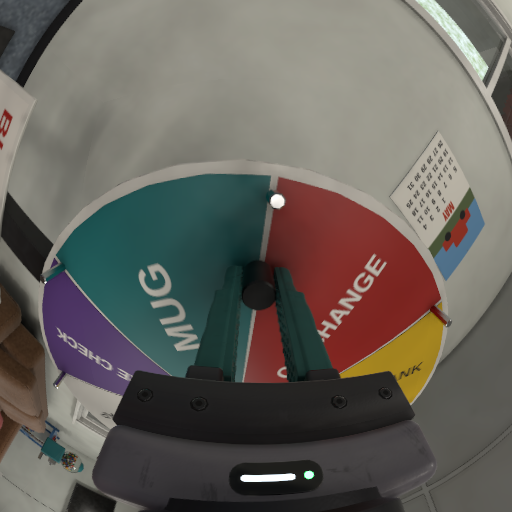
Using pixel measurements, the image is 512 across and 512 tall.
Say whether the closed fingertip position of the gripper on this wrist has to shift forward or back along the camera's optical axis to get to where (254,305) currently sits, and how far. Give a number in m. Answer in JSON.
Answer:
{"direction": "back", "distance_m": 0.027}

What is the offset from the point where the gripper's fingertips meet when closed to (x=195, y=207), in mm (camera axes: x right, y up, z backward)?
(-44, 50, 14)

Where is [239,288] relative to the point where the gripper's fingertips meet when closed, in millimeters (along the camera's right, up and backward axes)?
(-11, -4, 36)

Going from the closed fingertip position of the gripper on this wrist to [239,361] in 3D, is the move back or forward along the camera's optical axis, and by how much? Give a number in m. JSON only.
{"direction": "forward", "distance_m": 0.037}

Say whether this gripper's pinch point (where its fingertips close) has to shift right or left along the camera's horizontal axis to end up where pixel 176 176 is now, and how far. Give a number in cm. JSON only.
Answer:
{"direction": "left", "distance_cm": 5.7}

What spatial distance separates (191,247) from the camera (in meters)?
0.164

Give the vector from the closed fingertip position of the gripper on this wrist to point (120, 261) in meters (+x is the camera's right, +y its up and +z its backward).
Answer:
(-0.115, 0.011, 0.001)

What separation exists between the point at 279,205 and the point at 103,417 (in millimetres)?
458

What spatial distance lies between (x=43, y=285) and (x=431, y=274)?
416 mm

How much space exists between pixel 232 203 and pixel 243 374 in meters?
0.170

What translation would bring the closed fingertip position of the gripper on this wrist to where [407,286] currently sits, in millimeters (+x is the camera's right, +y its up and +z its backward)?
(142, -13, -12)

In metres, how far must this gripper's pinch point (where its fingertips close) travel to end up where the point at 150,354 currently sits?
0.145

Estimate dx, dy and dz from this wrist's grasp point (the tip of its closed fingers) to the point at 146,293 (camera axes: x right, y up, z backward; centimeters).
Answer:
(-9.5, -1.7, -1.0)

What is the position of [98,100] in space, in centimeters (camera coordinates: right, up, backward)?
(-44.7, 44.2, -42.5)

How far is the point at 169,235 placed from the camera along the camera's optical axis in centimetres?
16.0

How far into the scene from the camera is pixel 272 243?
16.4cm

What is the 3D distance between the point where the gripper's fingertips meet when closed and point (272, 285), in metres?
0.031

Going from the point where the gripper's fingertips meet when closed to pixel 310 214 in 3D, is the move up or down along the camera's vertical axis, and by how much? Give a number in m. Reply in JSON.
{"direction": "up", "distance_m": 0.045}

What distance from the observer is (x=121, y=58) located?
1.257 ft

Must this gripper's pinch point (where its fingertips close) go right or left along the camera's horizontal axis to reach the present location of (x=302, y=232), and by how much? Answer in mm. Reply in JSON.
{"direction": "right", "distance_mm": 32}
